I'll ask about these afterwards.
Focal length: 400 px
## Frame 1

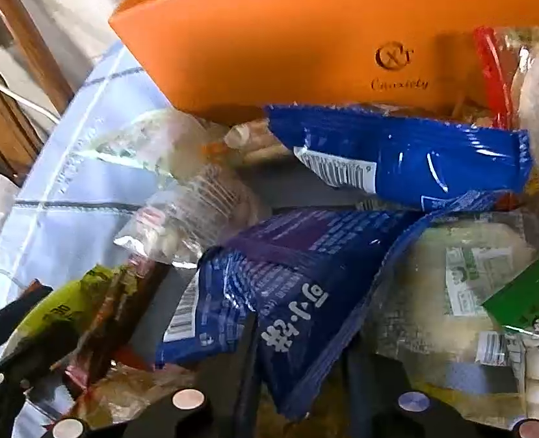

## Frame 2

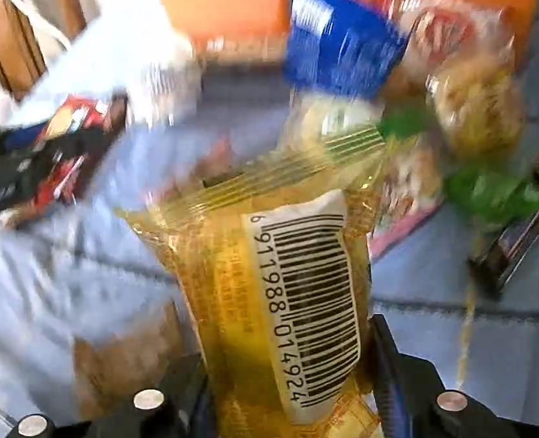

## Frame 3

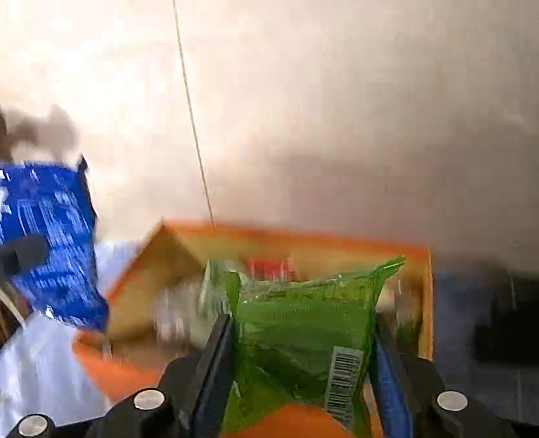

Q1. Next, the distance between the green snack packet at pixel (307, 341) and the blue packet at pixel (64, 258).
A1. 5.7 in

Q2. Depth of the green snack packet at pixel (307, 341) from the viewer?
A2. 4.5 in

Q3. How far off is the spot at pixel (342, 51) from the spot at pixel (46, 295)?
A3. 12.9 in

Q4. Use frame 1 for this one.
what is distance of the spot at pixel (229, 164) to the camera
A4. 9.0 in

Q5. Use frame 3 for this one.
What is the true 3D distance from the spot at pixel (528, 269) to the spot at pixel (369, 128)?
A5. 10.5 in

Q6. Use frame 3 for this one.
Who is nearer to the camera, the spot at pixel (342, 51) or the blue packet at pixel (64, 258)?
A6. the blue packet at pixel (64, 258)

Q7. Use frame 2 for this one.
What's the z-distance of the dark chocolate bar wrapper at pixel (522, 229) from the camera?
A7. 8.1 in

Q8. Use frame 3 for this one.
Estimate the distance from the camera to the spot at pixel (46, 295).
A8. 7.9 in

